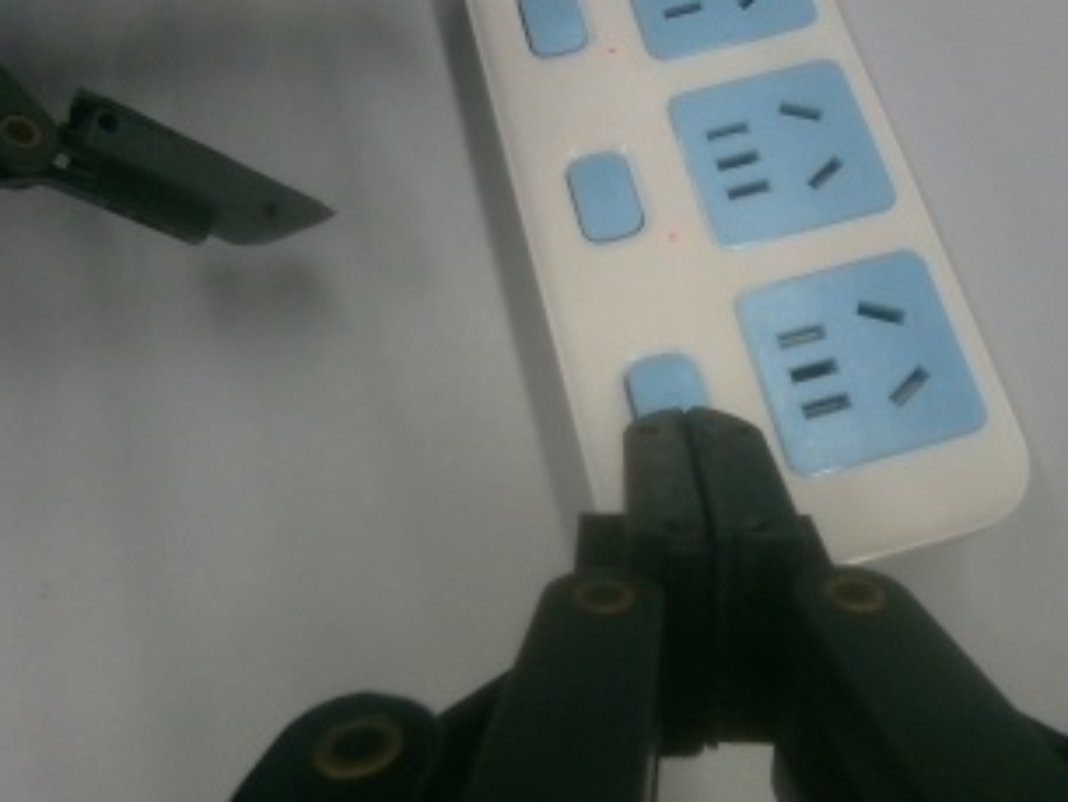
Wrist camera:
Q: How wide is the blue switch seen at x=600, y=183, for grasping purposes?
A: ~0.012 meters.
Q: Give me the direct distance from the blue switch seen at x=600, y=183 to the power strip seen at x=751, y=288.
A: ~0.034 meters.
